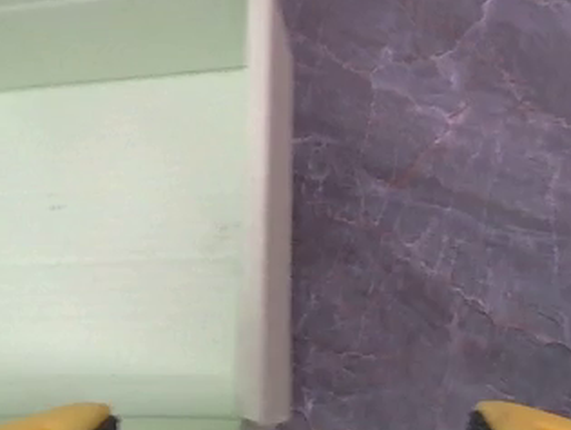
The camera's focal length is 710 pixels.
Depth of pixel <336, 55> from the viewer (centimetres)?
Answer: Around 24.9 centimetres.
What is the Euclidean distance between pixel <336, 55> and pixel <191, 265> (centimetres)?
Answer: Around 9.6 centimetres.
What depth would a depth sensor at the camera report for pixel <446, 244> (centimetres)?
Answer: Around 22.4 centimetres.
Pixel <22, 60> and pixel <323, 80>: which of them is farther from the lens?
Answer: Pixel <323, 80>.
